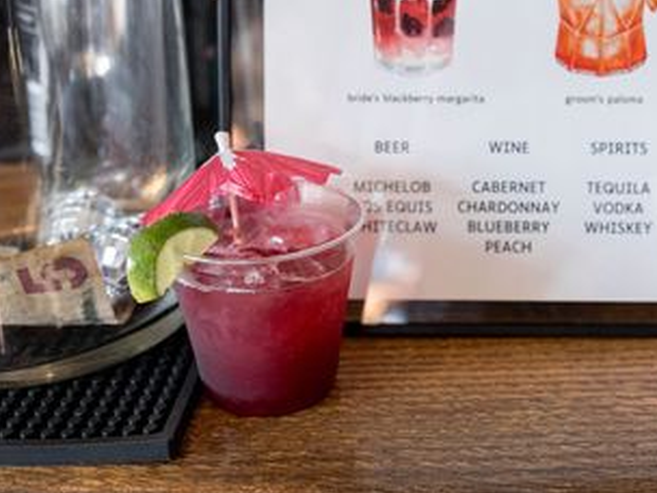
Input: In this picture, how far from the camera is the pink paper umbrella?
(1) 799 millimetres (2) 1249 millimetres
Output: 1
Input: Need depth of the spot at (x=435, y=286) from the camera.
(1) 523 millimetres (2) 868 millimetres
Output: 2
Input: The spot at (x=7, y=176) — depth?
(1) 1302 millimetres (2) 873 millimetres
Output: 2
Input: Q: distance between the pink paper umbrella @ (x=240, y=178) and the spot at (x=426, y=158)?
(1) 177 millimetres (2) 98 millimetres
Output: 2
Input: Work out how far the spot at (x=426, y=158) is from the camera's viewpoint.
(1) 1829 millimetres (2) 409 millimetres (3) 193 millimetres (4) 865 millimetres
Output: 4
